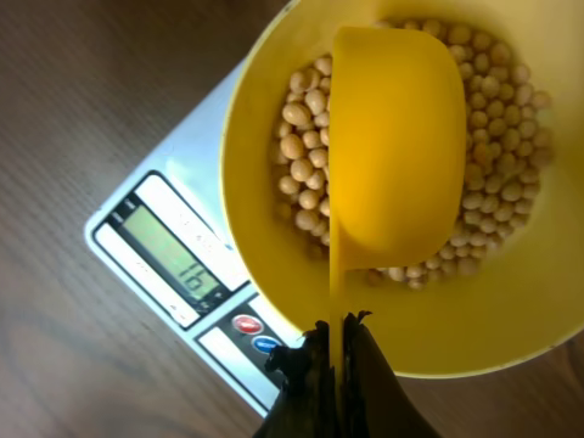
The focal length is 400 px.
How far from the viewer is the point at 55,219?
0.22 m

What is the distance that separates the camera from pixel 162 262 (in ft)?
0.64

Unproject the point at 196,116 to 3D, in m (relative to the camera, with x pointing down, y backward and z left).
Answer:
(-0.043, -0.168, 0.039)

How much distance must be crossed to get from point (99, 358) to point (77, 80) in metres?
0.15

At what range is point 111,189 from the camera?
208 millimetres

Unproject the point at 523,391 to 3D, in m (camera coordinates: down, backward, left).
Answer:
(0.095, -0.206, -0.127)

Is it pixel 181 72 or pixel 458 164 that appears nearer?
pixel 458 164

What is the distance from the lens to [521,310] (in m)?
0.12

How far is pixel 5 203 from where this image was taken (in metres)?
0.22

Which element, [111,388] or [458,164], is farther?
[111,388]

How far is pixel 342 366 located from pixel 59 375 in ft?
0.78

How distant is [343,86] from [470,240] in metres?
0.09

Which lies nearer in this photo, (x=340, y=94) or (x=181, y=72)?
(x=340, y=94)

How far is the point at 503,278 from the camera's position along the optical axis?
5.29 inches

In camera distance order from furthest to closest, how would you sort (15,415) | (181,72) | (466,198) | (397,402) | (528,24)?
1. (15,415)
2. (181,72)
3. (466,198)
4. (528,24)
5. (397,402)

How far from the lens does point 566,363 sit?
0.20m

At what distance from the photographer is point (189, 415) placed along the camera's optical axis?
0.24m

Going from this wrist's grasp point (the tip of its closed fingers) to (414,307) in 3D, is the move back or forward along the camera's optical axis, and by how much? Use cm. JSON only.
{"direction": "forward", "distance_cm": 4.8}

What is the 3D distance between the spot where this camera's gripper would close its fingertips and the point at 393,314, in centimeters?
5.4

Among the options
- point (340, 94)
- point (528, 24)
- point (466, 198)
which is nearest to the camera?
point (340, 94)

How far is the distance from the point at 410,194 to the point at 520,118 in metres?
0.07

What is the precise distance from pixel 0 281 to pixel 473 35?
0.876ft

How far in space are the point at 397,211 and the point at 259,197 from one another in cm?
5.6

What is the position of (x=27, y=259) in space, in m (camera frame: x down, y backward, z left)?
(0.022, -0.228, 0.144)

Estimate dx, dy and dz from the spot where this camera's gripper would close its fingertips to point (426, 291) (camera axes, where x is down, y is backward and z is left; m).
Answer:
(-0.007, -0.051, -0.043)

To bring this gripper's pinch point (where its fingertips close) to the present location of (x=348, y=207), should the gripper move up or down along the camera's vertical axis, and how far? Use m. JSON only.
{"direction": "up", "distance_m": 0.037}

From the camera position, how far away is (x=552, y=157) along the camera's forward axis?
0.12m
